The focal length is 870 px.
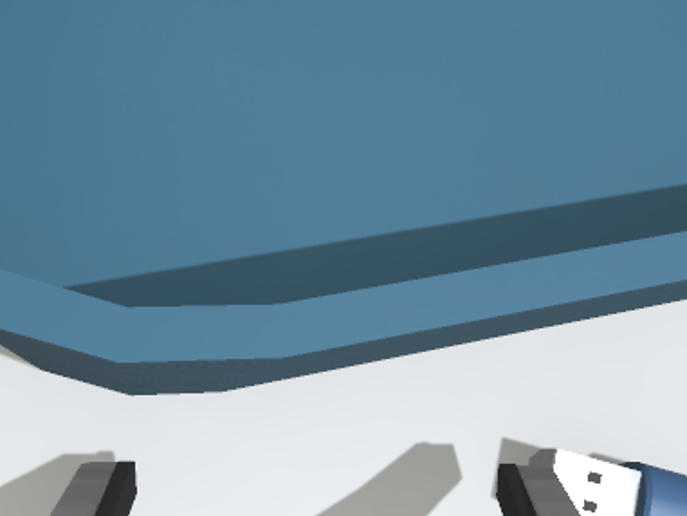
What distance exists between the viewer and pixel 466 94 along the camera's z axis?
0.12 meters

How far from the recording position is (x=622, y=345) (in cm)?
12.4

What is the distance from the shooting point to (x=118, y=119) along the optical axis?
11.2cm

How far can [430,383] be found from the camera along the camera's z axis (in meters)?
0.12

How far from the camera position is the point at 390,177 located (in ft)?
0.39

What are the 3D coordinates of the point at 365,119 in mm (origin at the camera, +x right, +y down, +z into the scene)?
(3, -19, 119)

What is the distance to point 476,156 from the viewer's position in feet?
0.40

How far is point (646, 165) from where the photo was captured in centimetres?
12.8

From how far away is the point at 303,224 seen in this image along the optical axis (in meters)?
0.11

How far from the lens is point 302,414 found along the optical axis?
0.11 meters
